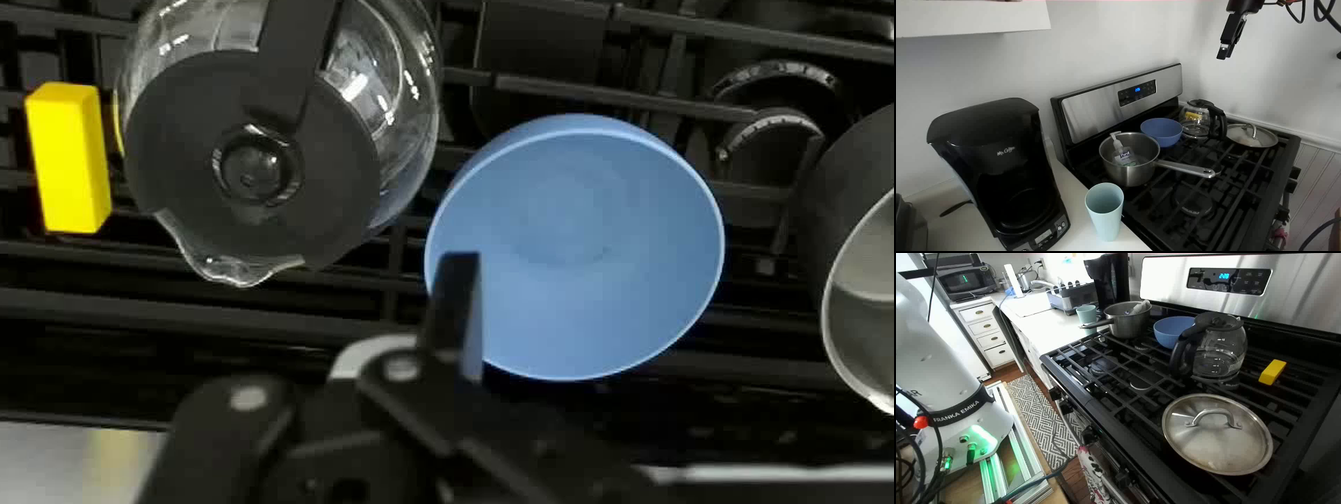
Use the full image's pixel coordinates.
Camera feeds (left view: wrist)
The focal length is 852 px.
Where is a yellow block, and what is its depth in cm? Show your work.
Pixel: (69, 160)
Edges: (60, 83), (77, 232)
Size in pixels = √((77 - 60)² + (232 - 83)²) = 150 px
Physical size ≈ 8.4 cm
Depth = focal length · physical size / size in pixels = 852 · 8.4 / 150 = 47.7 cm
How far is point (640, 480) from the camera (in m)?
0.09
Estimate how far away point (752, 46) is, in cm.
50.7
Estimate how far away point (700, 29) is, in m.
0.48
